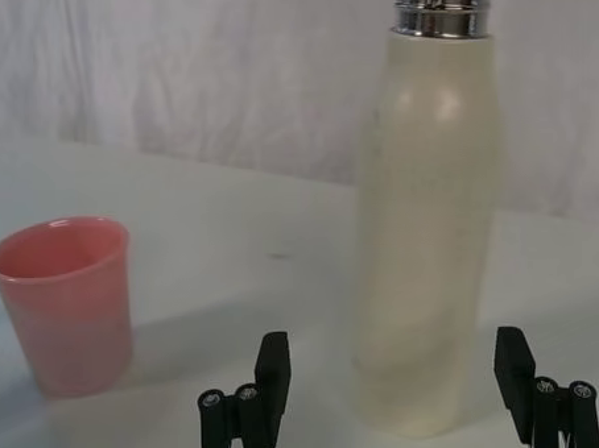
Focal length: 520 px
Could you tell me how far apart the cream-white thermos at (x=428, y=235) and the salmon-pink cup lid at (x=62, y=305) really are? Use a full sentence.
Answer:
Measured point to point, the cream-white thermos and the salmon-pink cup lid are 18.8 cm apart.
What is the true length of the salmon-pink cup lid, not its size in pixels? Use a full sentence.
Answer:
The object referred to as the salmon-pink cup lid is roughly 10.0 cm long.
